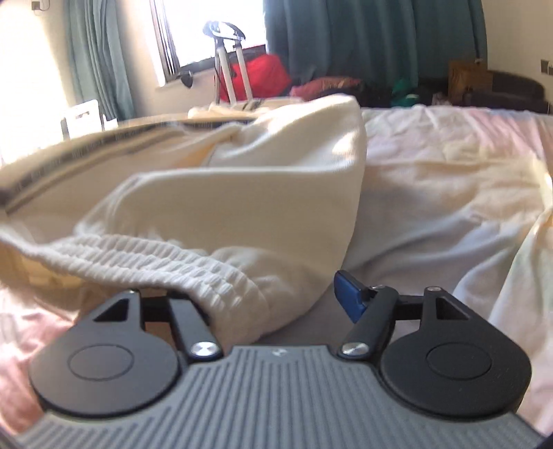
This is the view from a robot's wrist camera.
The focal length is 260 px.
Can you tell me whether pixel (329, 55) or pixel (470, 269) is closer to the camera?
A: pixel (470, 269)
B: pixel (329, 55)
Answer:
A
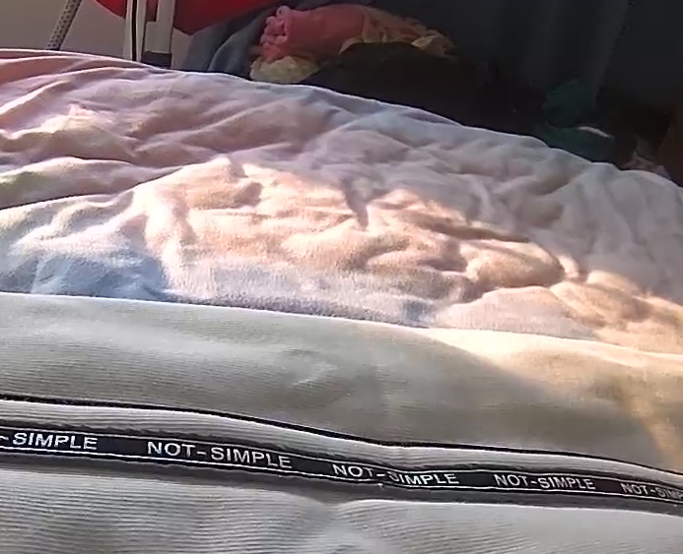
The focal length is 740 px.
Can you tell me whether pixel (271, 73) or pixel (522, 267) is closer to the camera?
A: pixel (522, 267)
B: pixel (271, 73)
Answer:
A
